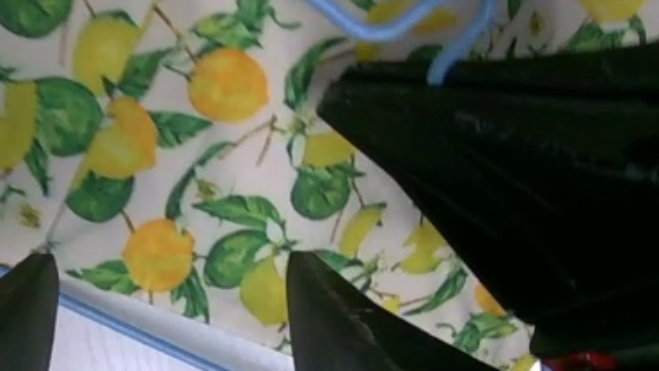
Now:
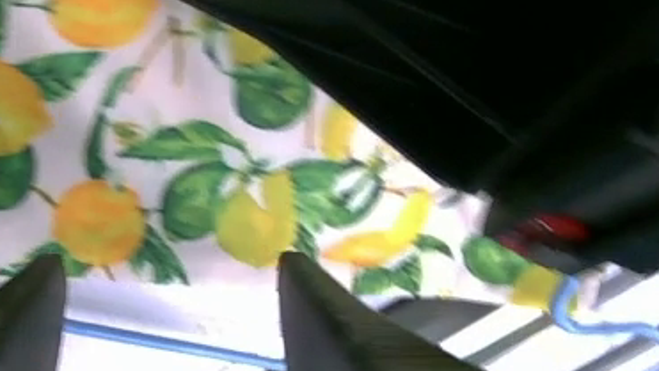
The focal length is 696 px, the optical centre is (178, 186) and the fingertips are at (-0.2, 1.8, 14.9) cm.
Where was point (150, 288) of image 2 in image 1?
[179, 318]
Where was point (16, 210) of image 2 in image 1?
[102, 225]
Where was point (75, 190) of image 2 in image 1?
[151, 223]
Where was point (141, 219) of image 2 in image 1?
[190, 261]
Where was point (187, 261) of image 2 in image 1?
[213, 304]
